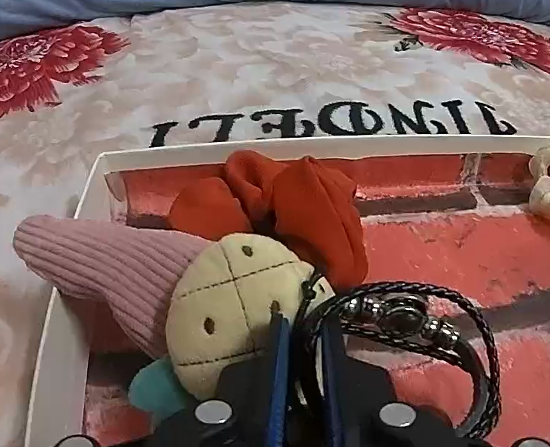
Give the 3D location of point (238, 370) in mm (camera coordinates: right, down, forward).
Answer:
(-8, 33, 95)

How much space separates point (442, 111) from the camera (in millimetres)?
327

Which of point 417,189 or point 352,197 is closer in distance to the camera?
point 352,197

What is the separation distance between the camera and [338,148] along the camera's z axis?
0.23m

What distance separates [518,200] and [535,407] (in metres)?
0.14

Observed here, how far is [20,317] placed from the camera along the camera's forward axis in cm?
17.8

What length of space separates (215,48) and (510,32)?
16.72 inches

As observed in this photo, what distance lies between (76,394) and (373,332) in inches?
4.16

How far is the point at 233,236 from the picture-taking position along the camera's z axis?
13.8 centimetres

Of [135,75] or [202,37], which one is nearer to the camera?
[135,75]

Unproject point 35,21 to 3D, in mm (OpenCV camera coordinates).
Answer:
(-338, -278, 510)

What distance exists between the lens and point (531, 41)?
1.654ft

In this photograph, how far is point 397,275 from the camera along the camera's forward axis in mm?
197

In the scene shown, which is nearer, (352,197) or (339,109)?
(352,197)

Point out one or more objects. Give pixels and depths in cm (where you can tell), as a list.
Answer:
- red scrunchie (290,207): 15.7 cm
- yellow plush (233,301): 12.6 cm
- black braided bracelet (456,330)
- white-rimmed tray (61,311): 14.5 cm

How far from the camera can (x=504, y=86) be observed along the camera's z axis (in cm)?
36.2

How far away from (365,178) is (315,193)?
90 millimetres

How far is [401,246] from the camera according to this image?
0.21m
